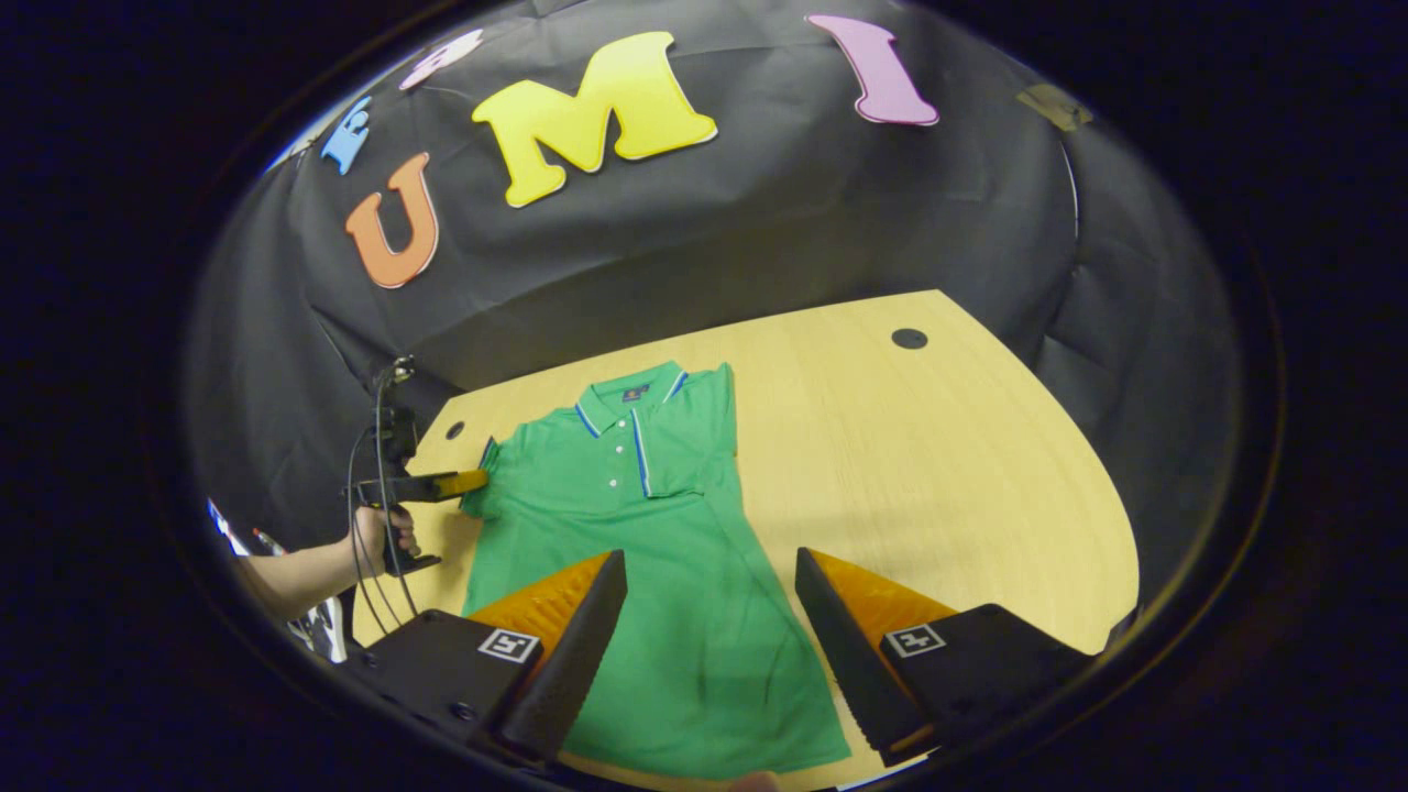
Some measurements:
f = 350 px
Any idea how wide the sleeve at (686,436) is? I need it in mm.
Approximately 126 millimetres.
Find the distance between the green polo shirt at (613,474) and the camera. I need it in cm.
Somewhere near 40.2 centimetres.
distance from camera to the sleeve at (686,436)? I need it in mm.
Roughly 421 millimetres.
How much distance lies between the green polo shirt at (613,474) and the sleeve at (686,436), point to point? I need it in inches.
My estimate is 4.1 inches.
